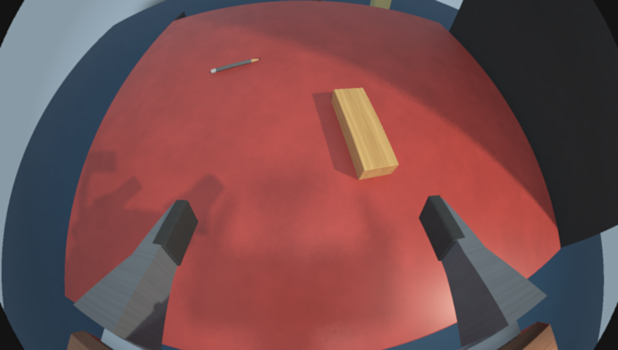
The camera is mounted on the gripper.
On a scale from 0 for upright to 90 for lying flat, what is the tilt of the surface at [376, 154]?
90 deg.
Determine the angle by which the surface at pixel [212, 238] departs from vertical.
90 deg.
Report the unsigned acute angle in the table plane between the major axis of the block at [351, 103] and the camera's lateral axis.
79 deg.
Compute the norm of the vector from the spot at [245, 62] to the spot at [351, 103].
19.9 cm.
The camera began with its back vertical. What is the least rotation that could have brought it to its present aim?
65 deg.
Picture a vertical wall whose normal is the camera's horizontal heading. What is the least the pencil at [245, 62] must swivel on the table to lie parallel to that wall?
18 deg.
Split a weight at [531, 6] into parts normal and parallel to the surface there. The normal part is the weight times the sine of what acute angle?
0 deg.
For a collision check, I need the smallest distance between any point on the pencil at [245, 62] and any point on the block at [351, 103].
15.3 cm.
